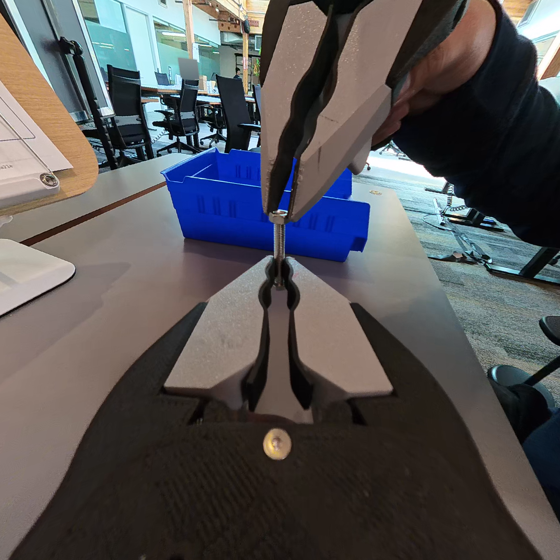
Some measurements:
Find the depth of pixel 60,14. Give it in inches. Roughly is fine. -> ~23in
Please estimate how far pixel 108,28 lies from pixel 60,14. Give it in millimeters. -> ~6736mm
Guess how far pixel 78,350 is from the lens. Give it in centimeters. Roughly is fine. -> ~21cm
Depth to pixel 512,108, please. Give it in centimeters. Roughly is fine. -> ~18cm
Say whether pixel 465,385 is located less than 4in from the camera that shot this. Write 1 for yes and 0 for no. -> 0
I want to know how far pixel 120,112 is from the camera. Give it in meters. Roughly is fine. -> ~2.34m
